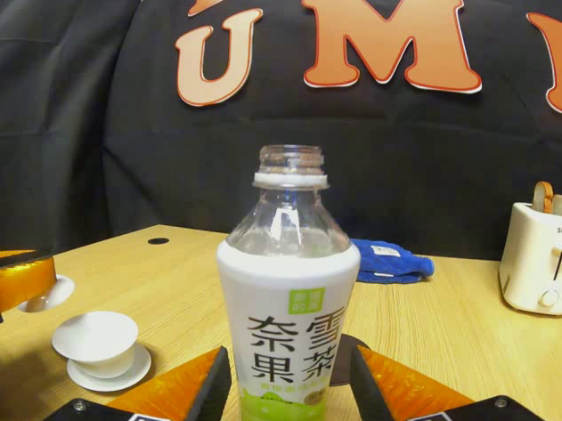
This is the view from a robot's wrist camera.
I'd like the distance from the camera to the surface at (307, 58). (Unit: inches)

20.2 in or so.

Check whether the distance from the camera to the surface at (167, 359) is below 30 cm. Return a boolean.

true

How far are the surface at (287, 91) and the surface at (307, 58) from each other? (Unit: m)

Straight line: 0.094 m.

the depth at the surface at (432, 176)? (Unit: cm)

The camera is 46.1 cm from the surface at (432, 176).

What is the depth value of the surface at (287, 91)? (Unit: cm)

Close to 54.7 cm.

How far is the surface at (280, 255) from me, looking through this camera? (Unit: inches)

That's 3.8 in.

